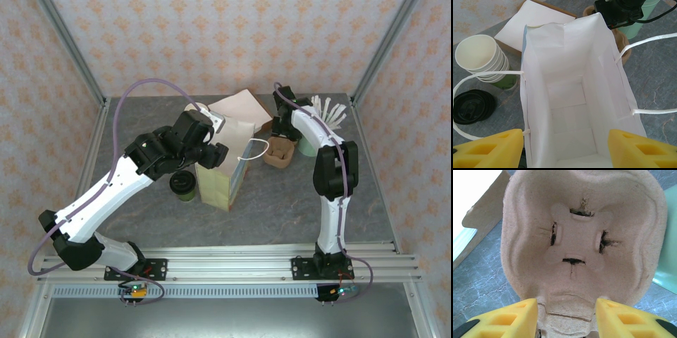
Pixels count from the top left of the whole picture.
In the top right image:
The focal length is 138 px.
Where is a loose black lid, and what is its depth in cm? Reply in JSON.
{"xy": [472, 105], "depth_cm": 37.6}
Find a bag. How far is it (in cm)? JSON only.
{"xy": [572, 45], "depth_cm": 23.6}
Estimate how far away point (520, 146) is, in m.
0.09
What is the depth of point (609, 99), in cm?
20.9
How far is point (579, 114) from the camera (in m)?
0.40
